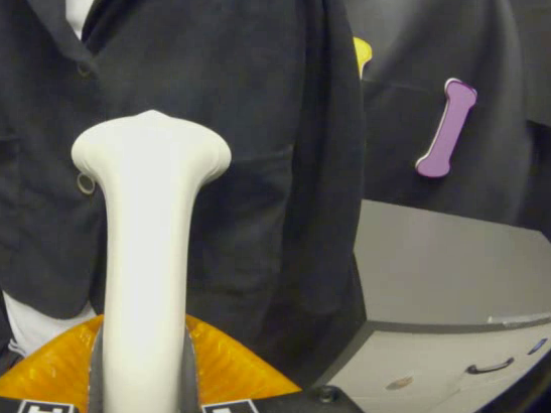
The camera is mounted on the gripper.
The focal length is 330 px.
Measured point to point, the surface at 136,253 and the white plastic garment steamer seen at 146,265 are 0.7cm apart.
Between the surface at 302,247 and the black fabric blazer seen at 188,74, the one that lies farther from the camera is the surface at 302,247.
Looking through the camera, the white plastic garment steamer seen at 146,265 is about 11.4cm away.
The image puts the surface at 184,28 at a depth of 22.7cm.
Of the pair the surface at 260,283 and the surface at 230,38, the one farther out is the surface at 260,283.
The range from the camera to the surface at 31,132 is 25.2cm.
